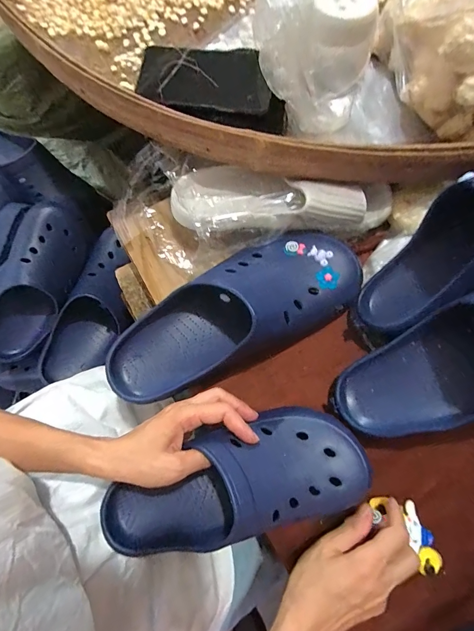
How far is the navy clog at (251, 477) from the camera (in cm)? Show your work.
Endpoints: (101, 521), (360, 444)
Real span ~ 25.7 cm
Apparent span = sqrt((360 - 101)**2 + (521 - 444)**2) = 270 px
Focal length ~ 350 px
Depth = focal length * real span / apparent span = 350 * 25.7 / 270 = 33.3 cm
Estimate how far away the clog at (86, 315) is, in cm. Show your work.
Endpoints: (119, 243), (47, 383)
Real span ~ 26.2 cm
Apparent span = sqrt((119 - 47)**2 + (383 - 243)**2) = 157 px
Depth = focal length * real span / apparent span = 350 * 26.2 / 157 = 58.4 cm
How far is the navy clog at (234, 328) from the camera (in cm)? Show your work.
Endpoints: (107, 380), (355, 256)
Real span ~ 30.3 cm
Apparent span = sqrt((355 - 107)**2 + (380 - 256)**2) = 277 px
Depth = focal length * real span / apparent span = 350 * 30.3 / 277 = 38.3 cm
